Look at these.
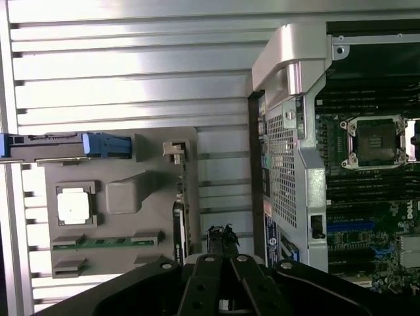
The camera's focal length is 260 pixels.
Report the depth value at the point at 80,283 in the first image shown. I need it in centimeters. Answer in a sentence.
The picture puts the point at 80,283 in the first image shown at a depth of 37.8 centimetres.
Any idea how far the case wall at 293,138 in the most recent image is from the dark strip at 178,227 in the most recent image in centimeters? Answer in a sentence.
The real-world distance between the case wall at 293,138 in the most recent image and the dark strip at 178,227 in the most recent image is approximately 16.1 centimetres.
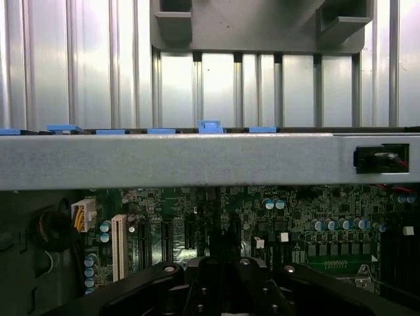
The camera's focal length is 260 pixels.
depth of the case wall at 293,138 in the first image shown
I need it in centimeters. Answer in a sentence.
The case wall at 293,138 in the first image shown sits 23.6 centimetres from the camera.
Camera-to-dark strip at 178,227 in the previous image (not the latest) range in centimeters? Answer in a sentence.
In camera coordinates, the dark strip at 178,227 in the previous image (not the latest) has a depth of 29.8 centimetres.
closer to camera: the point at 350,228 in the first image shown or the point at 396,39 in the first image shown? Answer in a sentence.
In the depth comparison of the point at 350,228 in the first image shown and the point at 396,39 in the first image shown, the closer one is the point at 396,39 in the first image shown.
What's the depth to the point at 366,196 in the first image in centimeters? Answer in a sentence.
The camera is separated from the point at 366,196 in the first image by 36.5 centimetres.
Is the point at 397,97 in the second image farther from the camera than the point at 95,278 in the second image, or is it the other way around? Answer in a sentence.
Comparing the point at 397,97 in the second image with the point at 95,278 in the second image, the object at greater depth is the point at 397,97 in the second image.
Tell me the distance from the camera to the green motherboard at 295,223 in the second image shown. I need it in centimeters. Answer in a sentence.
The estimated depth of the green motherboard at 295,223 in the second image shown from the camera is 23.7 centimetres.
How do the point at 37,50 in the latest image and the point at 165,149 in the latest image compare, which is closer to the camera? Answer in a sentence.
Comparing the point at 37,50 in the latest image with the point at 165,149 in the latest image, the nearer to the camera is the point at 165,149 in the latest image.
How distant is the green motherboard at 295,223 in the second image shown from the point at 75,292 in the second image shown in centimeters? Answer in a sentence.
Taking depth into account, the point at 75,292 in the second image shown and the green motherboard at 295,223 in the second image shown are 20.4 centimetres apart.
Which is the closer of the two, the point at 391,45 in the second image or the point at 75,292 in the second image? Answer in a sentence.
Comparing the point at 391,45 in the second image with the point at 75,292 in the second image, the nearer to the camera is the point at 75,292 in the second image.
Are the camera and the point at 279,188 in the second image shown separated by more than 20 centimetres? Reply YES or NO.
YES.
